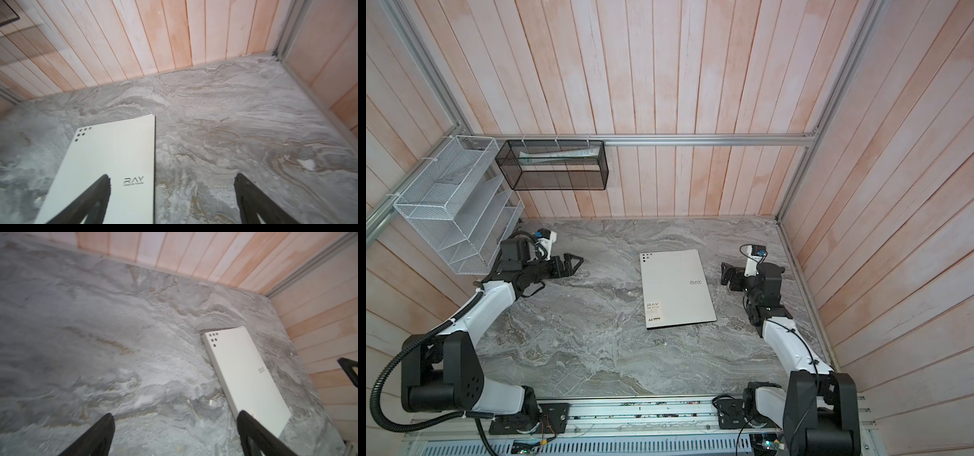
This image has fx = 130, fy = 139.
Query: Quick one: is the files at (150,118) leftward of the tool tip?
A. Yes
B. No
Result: A. Yes
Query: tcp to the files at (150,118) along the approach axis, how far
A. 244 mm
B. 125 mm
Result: A. 244 mm
